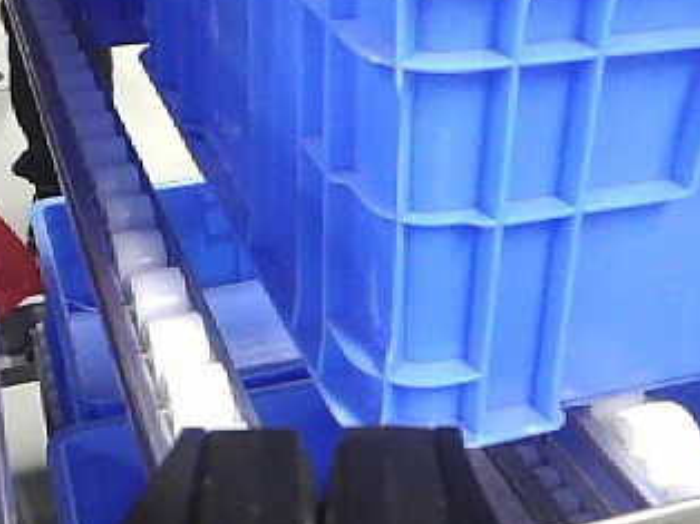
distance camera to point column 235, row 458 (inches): 4.1
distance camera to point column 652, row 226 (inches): 13.8
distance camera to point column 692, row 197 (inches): 13.8
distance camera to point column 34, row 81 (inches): 25.5
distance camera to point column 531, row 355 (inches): 14.0
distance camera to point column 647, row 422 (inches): 14.7
